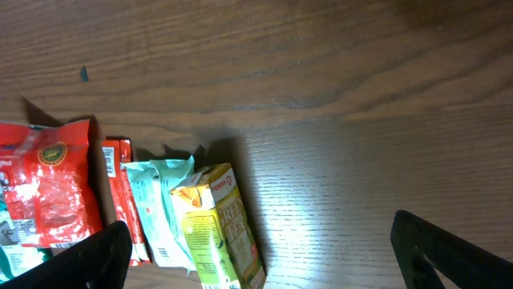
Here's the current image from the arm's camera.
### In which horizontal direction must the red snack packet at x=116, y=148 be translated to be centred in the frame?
right

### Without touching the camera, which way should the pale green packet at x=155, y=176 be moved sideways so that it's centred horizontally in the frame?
right

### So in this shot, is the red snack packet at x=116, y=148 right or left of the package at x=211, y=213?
left

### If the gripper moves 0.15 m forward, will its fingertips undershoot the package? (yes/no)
no

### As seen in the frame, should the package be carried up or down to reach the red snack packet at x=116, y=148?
up

